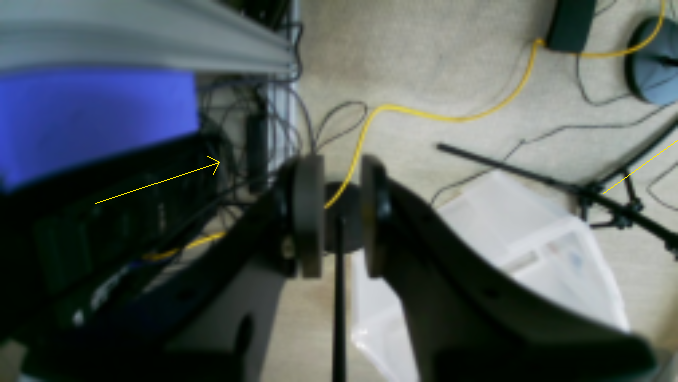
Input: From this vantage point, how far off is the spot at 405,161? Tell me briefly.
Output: It's 775 mm away.
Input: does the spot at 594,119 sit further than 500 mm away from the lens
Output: Yes
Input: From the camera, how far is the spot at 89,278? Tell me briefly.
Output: Roughly 392 mm from the viewpoint.
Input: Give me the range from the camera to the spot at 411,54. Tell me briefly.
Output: About 680 mm from the camera.
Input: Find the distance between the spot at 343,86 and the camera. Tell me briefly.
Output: Depth: 705 mm.
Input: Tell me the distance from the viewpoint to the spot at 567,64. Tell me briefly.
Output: 688 mm from the camera.
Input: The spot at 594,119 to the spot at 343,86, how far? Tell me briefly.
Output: It comes to 649 mm.
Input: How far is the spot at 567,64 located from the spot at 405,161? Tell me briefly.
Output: Around 443 mm, point to point.
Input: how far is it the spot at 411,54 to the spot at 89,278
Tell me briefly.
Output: The distance is about 731 mm.
